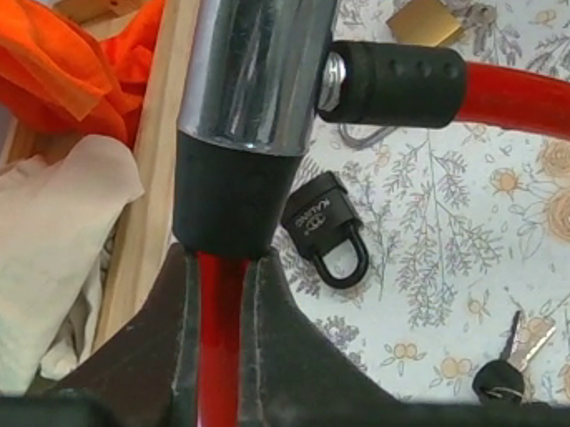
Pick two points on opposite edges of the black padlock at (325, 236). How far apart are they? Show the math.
Real size: about 5.2 cm
Edge pixels: (298, 252), (358, 217)
Size in pixels = sqrt((358 - 298)^2 + (252 - 217)^2) = 69 px
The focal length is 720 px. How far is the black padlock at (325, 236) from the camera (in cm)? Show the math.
Distance from the camera = focal length * real size / size in pixels = 720 * 5.2 / 69 = 54.3 cm
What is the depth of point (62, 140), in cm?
76.5
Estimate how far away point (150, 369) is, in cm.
8.4
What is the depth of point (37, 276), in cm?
58.2
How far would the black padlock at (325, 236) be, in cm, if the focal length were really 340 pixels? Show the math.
Distance from the camera = focal length * real size / size in pixels = 340 * 5.2 / 69 = 25.6 cm
